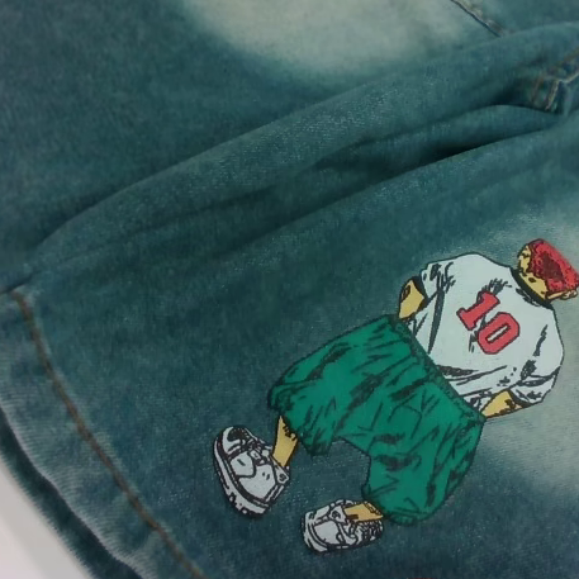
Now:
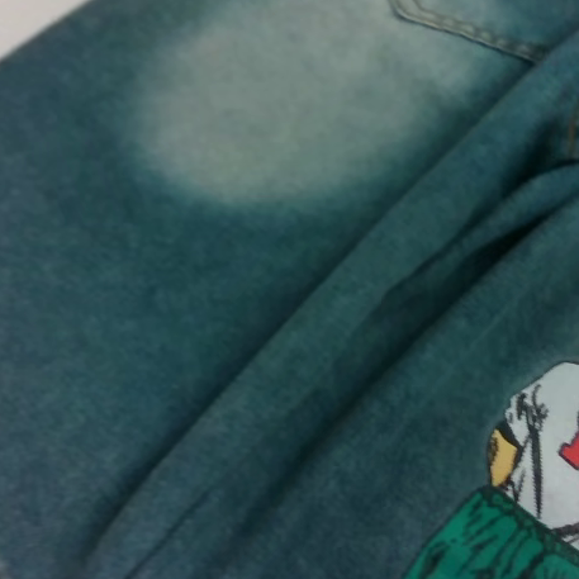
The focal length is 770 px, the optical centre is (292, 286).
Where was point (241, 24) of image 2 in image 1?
out of view
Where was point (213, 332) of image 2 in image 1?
[193, 129]
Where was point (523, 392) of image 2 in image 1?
[439, 263]
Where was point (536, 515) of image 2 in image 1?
[427, 350]
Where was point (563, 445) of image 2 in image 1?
[461, 309]
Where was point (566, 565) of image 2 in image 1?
[442, 395]
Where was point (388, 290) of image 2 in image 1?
[360, 134]
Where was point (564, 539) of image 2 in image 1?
[445, 376]
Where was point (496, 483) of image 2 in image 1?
[401, 315]
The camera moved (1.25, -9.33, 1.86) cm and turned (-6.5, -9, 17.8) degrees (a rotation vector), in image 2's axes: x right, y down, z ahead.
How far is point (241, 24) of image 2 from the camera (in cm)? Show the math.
Match in image 1: out of view, so can't triangulate
Depth by eye ~ 30.5 cm
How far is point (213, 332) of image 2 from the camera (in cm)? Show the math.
Match in image 1: (193, 129)
Lens distortion: small
Corrected for the turn = (193, 129) rotated by (6.5, 9, -17.8) degrees = (254, 59)
Parallax in y = 59 - 332 = -273 px
Pixels from centre = 59 - 286 = -227 px
Depth = (focal length * move down - pixels from centre * move ahead) / parallax = (770 * (-9.33) - (-227) * 1.86) / (-273) = (-7184.1 - (-422.22)) / (-273) = -6761.88 / (-273) = 24.8 cm
